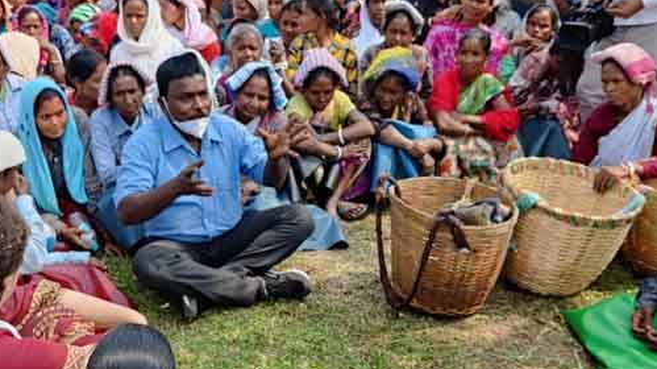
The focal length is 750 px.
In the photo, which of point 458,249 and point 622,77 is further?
point 622,77

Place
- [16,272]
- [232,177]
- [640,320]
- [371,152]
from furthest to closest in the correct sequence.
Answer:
[371,152]
[232,177]
[640,320]
[16,272]

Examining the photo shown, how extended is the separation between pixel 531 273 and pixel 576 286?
0.24 m

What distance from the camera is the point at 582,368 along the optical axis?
3.56 metres

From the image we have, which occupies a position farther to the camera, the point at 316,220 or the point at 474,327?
the point at 316,220

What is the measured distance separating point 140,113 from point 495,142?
244cm

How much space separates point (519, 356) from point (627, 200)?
44.4 inches

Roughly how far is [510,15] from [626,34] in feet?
5.05

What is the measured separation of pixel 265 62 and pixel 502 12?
2.65 metres

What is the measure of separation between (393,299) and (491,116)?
6.09 feet

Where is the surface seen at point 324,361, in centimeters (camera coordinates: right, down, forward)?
(-2, 83, 353)

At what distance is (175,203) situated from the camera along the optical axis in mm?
3997

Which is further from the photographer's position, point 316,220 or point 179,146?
point 316,220

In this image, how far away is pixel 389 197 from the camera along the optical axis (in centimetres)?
388

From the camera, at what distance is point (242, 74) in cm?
492

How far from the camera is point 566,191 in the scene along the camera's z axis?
14.8 feet

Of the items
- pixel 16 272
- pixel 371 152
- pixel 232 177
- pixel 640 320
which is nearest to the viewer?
pixel 16 272

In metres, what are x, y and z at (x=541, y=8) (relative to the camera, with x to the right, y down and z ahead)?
(1.72, -1.42, 6.30)

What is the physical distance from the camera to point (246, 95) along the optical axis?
4930 mm

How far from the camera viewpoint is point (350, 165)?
516 centimetres

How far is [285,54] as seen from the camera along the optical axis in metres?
6.15

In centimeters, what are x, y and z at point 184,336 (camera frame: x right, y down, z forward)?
(-72, 76, 372)

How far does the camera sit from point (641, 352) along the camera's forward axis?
3438 mm
